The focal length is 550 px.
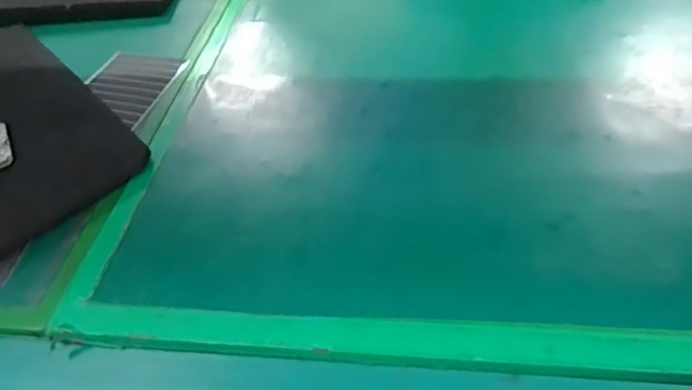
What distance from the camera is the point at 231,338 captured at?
40.6cm

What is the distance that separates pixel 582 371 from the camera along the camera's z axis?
1.163 feet

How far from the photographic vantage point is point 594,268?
0.400 meters

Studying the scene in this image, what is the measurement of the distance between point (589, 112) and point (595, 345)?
9.07 inches

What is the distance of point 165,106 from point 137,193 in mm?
115

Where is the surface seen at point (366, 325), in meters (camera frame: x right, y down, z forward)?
(0.016, 0.090, 0.395)

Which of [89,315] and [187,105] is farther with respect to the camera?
[187,105]

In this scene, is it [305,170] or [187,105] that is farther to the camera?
[187,105]

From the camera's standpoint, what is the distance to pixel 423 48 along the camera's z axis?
60.3 cm

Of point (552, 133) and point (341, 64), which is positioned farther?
point (341, 64)

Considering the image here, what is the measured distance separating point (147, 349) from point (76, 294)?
0.248 ft

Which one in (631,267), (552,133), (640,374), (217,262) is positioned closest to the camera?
(640,374)

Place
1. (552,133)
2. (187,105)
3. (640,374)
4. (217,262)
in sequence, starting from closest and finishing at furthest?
(640,374) → (217,262) → (552,133) → (187,105)

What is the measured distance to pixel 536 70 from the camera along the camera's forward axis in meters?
0.552

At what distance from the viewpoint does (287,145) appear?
0.521 meters

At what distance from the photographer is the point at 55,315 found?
16.98 inches

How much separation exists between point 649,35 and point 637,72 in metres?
0.063

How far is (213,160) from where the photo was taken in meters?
0.517

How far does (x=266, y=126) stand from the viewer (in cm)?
54.6

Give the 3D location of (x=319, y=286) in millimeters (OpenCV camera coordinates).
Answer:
(-17, 65, 416)

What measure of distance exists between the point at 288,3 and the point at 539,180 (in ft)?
1.278

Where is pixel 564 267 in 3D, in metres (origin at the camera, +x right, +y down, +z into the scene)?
(0.164, 0.054, 0.405)

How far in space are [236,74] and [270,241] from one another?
0.235 m
